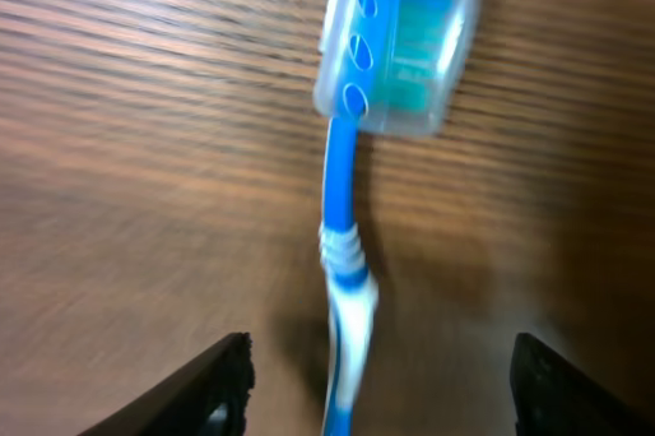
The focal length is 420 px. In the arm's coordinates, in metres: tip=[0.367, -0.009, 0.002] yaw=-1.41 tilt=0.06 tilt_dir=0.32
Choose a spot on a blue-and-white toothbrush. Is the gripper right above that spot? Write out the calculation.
Blue-and-white toothbrush: at (402, 19)
Where the gripper would land: (382, 318)
Gap right in the picture: about 0.002 m
Gap up in the picture: about 0.071 m
Picture right, in the arm's axes = (cos(yaw), sin(yaw)) = (cos(-1.41), sin(-1.41)) = (0.160, -0.987)
Picture up, in the arm's axes = (-sin(yaw), cos(yaw)) = (0.987, 0.160)
Move = gap right * picture right + gap up * picture up = 0.002 * (0.160, -0.987) + 0.071 * (0.987, 0.160) = (0.070, 0.009) m
New position = tip + move = (0.367, -0.009) + (0.070, 0.009) = (0.437, 0.000) m
Length of the move = sqrt(0.070^2 + 0.009^2) = 0.071 m
Lined up (within 0.02 m)? 0.071 >= 0.02, so no
